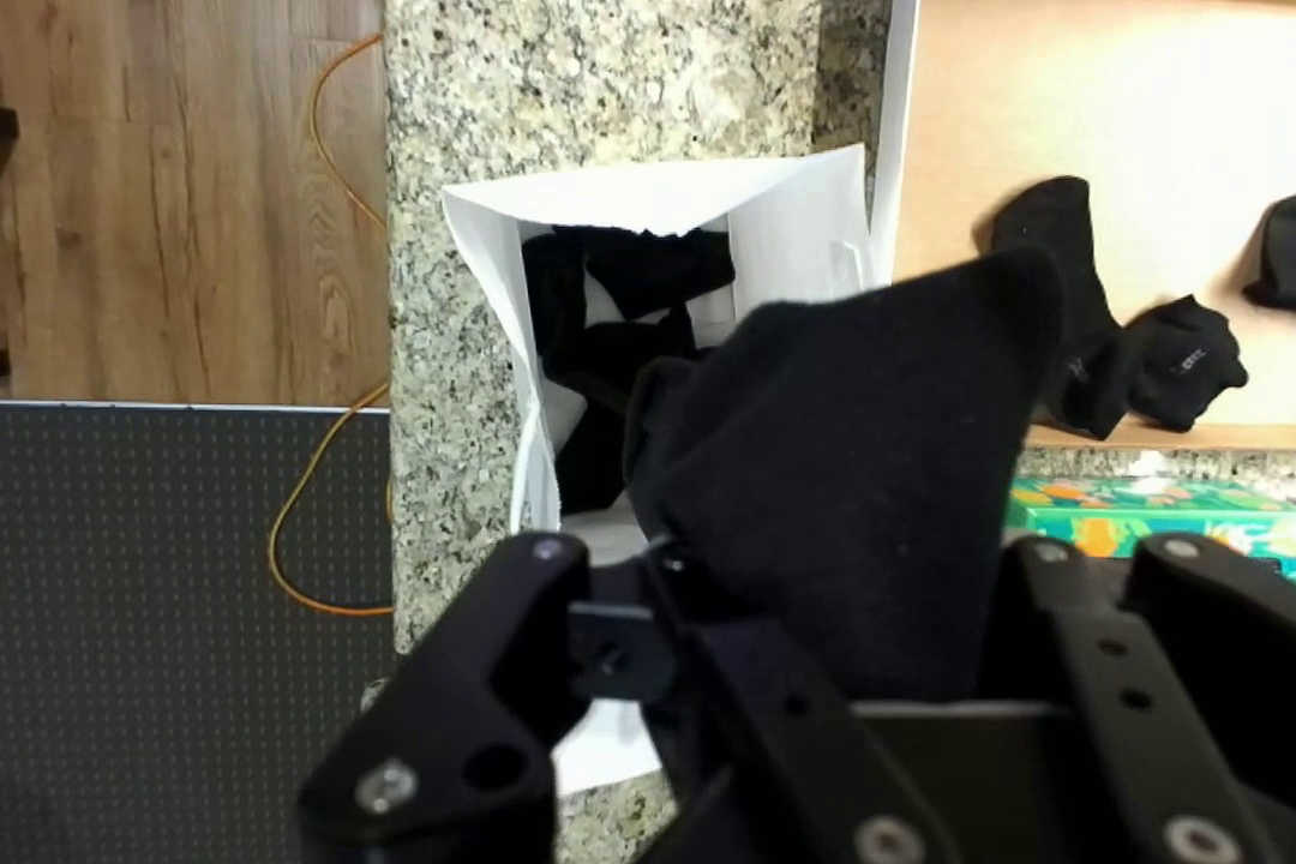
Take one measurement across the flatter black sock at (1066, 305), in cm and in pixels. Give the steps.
Physical size ~ 19.5 cm
Endpoints: (1032, 187), (1104, 437)
Apparent size = sqrt((1104 - 1032)**2 + (437 - 187)**2) = 260 px
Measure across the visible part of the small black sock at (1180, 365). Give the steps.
Physical size ~ 9.1 cm
Endpoints: (1159, 306), (1198, 415)
Apparent size = sqrt((1198 - 1159)**2 + (415 - 306)**2) = 116 px
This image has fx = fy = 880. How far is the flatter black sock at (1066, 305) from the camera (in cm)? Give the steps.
Distance from the camera = focal length * physical size / apparent size = 880 * 19.5 / 260 = 66.0 cm
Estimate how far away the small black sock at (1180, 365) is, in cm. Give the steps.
Distance from the camera = focal length * physical size / apparent size = 880 * 9.1 / 116 = 69.0 cm
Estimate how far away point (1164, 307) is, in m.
0.669
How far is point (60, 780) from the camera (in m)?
1.517
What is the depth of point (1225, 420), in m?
0.705
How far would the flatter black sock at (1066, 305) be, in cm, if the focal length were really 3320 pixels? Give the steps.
Distance from the camera = focal length * physical size / apparent size = 3320 * 19.5 / 260 = 249.0 cm
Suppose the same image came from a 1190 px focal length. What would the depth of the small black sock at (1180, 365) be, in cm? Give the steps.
Distance from the camera = focal length * physical size / apparent size = 1190 * 9.1 / 116 = 93.4 cm
